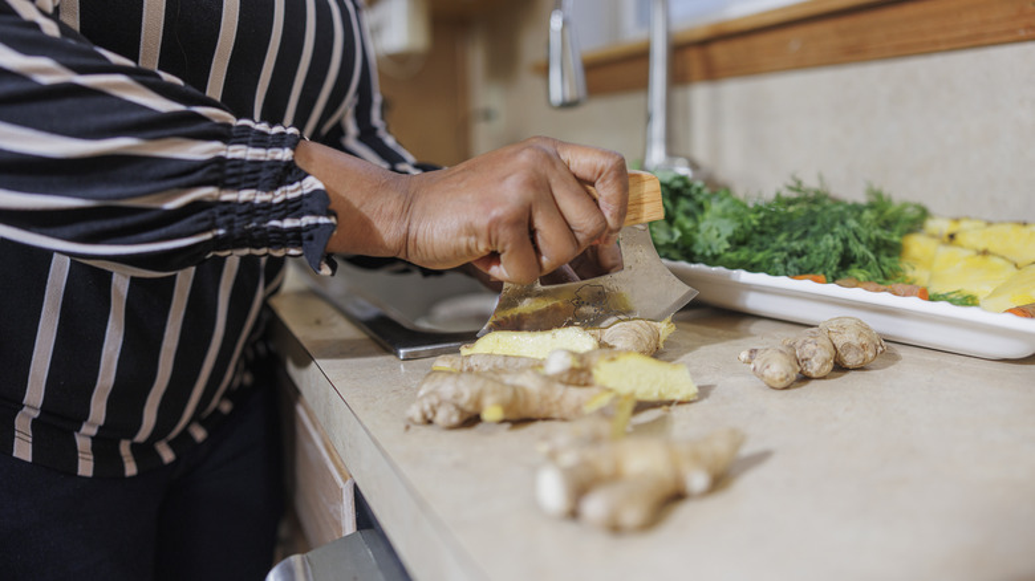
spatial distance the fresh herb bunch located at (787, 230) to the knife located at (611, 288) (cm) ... 17
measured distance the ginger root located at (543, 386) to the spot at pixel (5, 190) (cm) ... 25
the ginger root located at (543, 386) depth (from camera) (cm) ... 41
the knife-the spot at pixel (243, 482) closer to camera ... knife
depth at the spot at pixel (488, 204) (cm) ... 43
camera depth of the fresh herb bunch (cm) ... 61
